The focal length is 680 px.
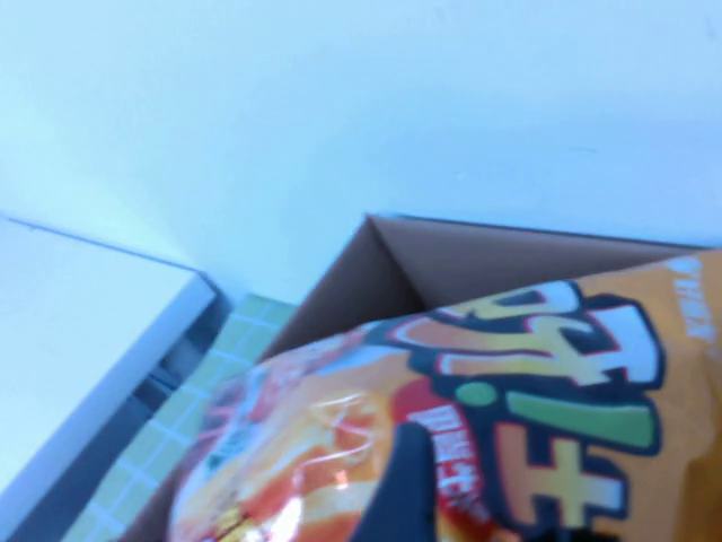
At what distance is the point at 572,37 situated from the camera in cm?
23.9

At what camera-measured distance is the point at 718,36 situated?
210mm

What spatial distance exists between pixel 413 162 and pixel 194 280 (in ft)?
1.22

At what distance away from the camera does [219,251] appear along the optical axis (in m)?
0.59

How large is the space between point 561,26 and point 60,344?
0.61 meters

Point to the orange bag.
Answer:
(530, 385)

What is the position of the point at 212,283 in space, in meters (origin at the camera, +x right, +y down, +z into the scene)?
(-0.141, -0.002, 0.662)

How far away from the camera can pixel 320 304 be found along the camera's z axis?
0.36 m

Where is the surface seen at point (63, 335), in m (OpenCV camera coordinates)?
(-0.302, 0.051, 0.707)

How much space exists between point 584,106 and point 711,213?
6.4 centimetres

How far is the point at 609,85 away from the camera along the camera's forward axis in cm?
24.6

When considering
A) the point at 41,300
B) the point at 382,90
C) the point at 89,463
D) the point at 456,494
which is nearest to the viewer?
the point at 456,494

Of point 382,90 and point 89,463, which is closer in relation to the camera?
point 382,90

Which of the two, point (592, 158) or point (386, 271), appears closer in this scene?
point (592, 158)

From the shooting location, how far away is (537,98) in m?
0.27

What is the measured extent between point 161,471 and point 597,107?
411 millimetres

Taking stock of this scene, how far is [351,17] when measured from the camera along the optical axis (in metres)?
0.29

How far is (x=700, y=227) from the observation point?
0.27 meters
